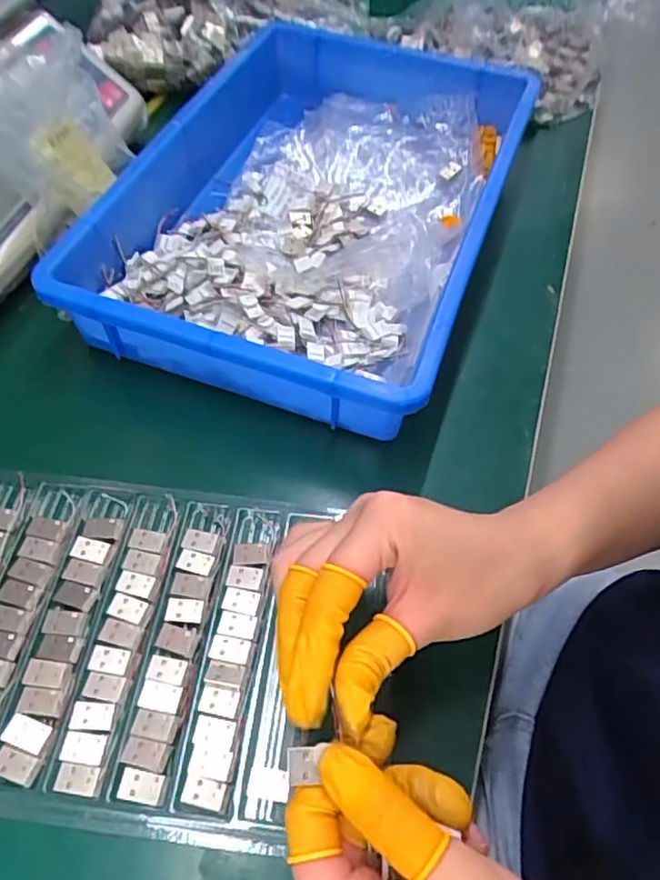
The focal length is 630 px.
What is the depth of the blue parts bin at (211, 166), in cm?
46.5
